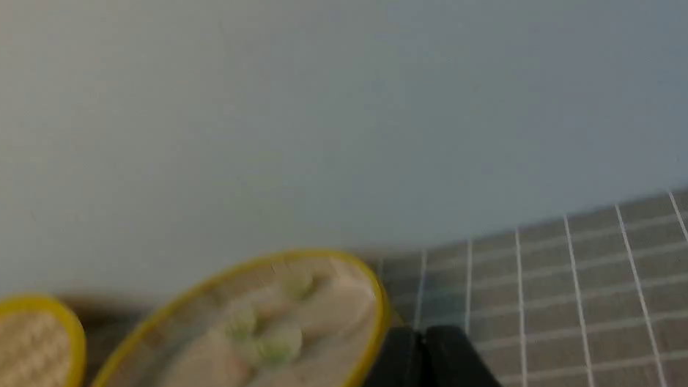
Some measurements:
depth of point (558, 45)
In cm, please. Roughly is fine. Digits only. 53
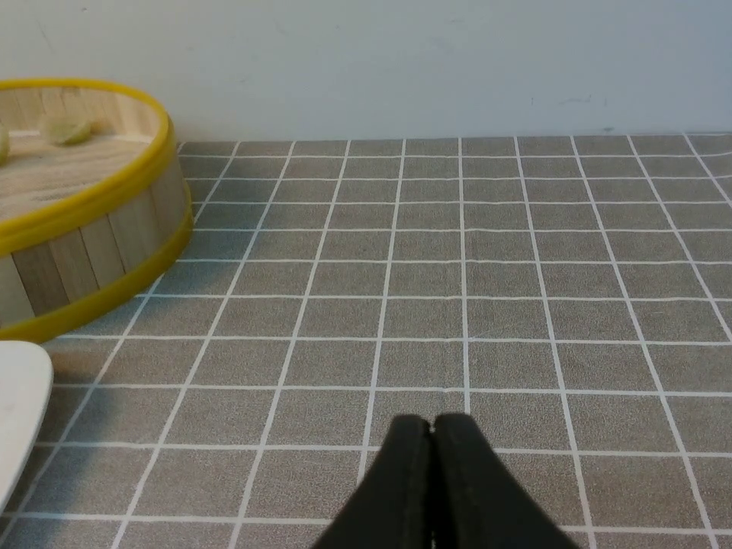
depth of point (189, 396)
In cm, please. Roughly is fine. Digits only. 35
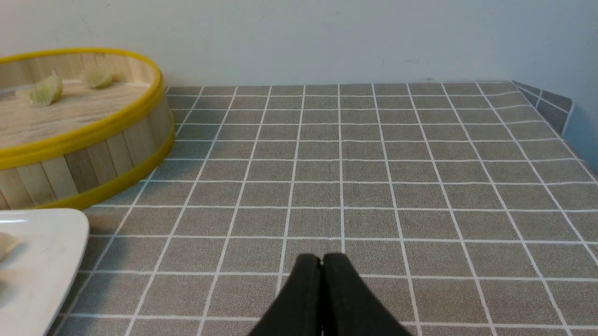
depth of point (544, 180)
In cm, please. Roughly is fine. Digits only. 39
